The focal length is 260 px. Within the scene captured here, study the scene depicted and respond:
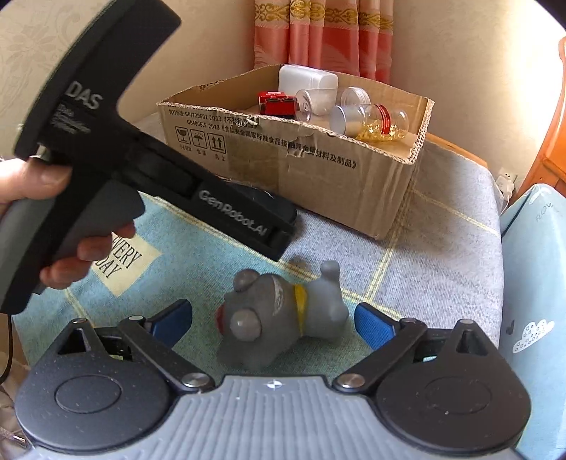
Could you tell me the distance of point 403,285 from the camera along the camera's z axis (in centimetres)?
18.0

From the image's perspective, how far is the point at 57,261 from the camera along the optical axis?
0.335ft

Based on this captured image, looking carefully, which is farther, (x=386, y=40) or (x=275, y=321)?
(x=386, y=40)

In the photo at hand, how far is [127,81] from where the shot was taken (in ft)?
0.24

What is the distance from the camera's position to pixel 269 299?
4.35 inches

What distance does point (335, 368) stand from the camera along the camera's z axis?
143 mm

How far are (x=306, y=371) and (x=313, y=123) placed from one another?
0.930ft

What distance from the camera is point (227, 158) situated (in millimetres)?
230

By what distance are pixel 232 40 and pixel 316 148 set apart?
0.52 metres

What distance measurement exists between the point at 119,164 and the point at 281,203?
5.82 inches

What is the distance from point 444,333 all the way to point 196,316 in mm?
145

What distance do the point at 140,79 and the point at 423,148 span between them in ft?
1.58

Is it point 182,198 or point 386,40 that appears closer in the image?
point 182,198

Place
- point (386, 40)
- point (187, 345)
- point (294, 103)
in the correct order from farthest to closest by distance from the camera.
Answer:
1. point (386, 40)
2. point (294, 103)
3. point (187, 345)

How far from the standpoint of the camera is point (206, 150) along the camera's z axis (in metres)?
0.24

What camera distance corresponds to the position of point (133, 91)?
1.181 feet

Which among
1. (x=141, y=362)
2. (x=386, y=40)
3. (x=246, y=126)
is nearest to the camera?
(x=141, y=362)

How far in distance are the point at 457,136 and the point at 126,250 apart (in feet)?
3.76

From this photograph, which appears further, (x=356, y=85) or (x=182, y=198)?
(x=356, y=85)

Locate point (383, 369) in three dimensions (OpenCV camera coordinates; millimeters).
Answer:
(28, 33, 59)

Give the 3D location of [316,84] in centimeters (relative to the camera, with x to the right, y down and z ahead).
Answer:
(5.5, -21.3, 30.6)

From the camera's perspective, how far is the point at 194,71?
1.455ft

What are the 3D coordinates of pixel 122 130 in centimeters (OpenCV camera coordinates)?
(-5.9, -4.3, 8.2)
